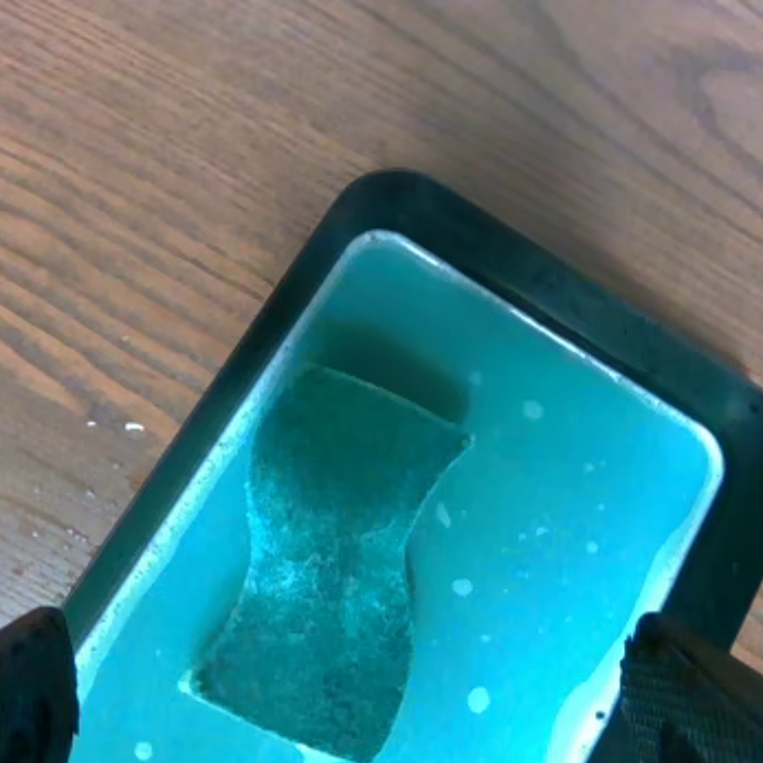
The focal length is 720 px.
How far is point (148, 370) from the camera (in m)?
0.26
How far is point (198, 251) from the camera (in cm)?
27.4
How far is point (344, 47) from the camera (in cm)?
29.5
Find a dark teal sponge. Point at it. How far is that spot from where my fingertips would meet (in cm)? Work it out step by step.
Where the fingertips would meet: at (345, 650), depth ≈ 9.5 cm
Dark teal sponge: at (328, 548), depth ≈ 22.7 cm
Forward = object depth − fingertip depth = 22.7 − 9.5 = 13.2 cm
Right of the fingertips ≈ -0.7 cm
Down from the fingertips ≈ 1.4 cm
Distance = √(forward² + right² + down²) = √(13.2² + (-0.7)² + 1.4²) = 13.3 cm
